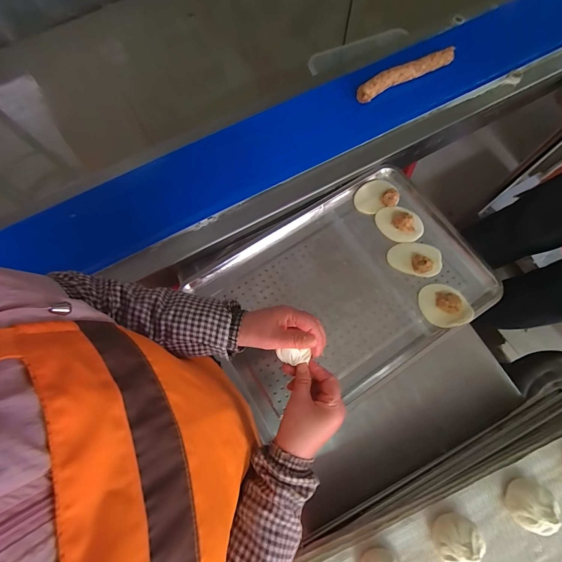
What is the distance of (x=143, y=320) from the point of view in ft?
1.171

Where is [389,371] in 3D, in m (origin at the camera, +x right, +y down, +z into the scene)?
(0.212, 0.177, 0.577)

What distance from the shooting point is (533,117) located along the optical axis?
1342 millimetres

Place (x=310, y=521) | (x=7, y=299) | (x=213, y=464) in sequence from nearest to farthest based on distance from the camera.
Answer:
(x=7, y=299) < (x=213, y=464) < (x=310, y=521)

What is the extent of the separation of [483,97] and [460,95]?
6.2cm

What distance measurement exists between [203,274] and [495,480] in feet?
1.912

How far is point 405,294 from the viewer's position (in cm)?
63.3

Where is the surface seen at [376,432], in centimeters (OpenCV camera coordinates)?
(18.1, 28.7, 56.2)

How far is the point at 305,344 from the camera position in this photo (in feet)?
1.150

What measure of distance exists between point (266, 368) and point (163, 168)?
514 mm

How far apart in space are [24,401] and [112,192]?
630mm

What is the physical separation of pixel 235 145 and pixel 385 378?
621 mm

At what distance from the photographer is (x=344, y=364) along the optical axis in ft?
1.945

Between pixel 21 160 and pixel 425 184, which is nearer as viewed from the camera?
pixel 21 160

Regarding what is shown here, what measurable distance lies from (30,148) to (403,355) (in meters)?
1.755

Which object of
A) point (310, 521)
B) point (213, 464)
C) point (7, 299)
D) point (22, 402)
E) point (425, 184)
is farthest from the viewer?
point (425, 184)

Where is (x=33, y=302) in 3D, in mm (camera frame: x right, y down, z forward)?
(-177, 15, 213)

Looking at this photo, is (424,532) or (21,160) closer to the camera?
(424,532)

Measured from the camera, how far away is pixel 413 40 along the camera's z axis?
2.583 ft

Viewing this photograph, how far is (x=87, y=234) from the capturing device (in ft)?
2.366

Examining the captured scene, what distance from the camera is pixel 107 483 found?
7.35 inches

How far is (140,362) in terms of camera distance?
25.1 cm
